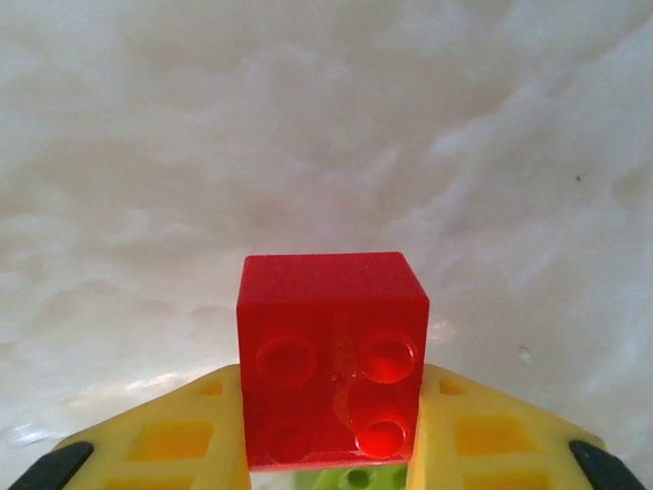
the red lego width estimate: 31 mm
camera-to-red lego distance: 76 mm
